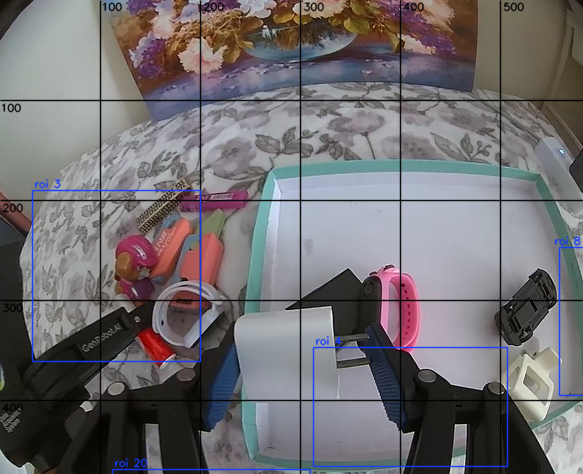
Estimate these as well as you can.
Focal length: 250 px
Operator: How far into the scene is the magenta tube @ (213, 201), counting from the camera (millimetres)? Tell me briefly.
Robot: I'd say 249 mm.
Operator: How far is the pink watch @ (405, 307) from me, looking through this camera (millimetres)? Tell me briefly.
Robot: About 162 mm from the camera.
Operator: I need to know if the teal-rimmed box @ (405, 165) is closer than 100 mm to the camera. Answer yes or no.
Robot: No.
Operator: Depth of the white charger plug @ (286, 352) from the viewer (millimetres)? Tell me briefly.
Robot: I'd say 94 mm.
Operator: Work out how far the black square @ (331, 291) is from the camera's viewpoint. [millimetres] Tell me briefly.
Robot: Around 158 mm.
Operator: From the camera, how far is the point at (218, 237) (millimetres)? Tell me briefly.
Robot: It's about 237 mm away.
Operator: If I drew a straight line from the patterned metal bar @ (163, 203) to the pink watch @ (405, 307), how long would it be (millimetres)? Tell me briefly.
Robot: Approximately 268 mm.
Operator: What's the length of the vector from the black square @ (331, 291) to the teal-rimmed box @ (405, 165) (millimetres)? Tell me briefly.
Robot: About 133 mm.
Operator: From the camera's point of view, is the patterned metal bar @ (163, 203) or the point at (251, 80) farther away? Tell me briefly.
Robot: The point at (251, 80), I'd say.
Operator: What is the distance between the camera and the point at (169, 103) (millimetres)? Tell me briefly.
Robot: The point at (169, 103) sits about 394 mm away.
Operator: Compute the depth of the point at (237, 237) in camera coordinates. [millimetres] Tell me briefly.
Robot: It's about 232 mm away.
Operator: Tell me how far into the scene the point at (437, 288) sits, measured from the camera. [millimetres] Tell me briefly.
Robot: Somewhere near 168 mm.
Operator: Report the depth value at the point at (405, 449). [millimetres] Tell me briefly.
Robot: The point at (405, 449) sits about 115 mm away.
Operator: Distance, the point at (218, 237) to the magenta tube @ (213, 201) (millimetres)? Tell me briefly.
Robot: About 40 mm apart.
